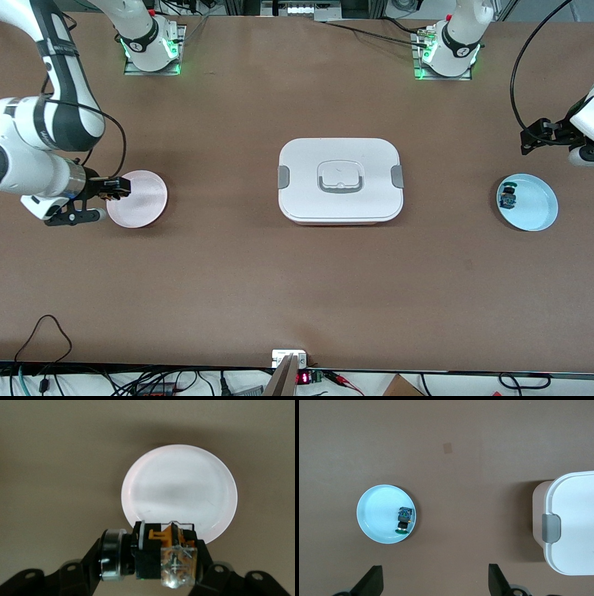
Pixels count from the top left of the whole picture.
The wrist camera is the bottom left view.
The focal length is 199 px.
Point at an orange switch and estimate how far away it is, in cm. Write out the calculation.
Pixel: (162, 554)
Edge pixels: (169, 526), (187, 585)
Size in the image = sqrt((187 - 169)**2 + (585 - 526)**2) = 62 px
Physical size ~ 4.0 cm
Depth = focal length * physical size / size in the image = 199 * 4.0 / 62 = 12.8 cm
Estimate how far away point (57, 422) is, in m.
0.311
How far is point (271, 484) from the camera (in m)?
0.315
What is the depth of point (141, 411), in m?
0.296
